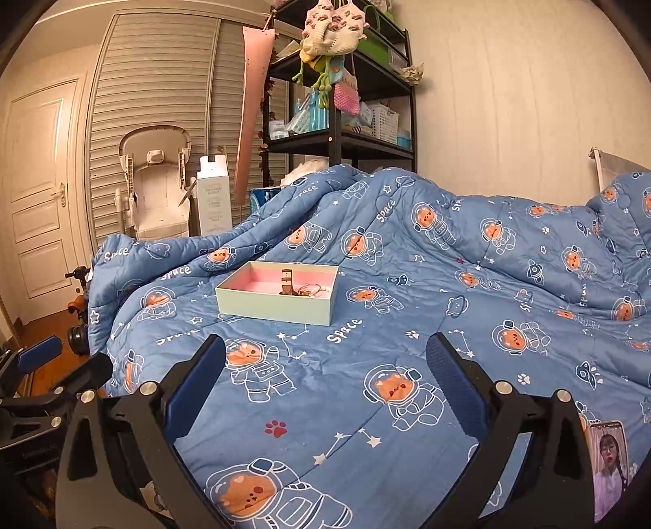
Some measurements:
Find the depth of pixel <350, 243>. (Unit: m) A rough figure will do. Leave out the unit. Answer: 0.61
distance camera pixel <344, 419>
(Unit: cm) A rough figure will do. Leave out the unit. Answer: 21
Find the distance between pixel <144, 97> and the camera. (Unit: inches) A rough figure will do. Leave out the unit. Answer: 41
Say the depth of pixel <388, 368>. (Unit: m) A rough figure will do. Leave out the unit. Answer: 0.29
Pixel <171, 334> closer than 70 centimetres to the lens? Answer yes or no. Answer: Yes
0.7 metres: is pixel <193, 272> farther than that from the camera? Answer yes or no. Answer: No
